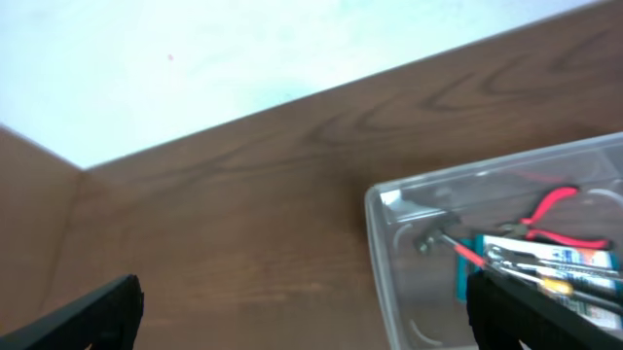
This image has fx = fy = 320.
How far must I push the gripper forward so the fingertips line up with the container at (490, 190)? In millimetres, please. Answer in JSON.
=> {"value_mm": 299}
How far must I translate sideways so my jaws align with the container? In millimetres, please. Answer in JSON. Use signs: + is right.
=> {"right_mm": 236}
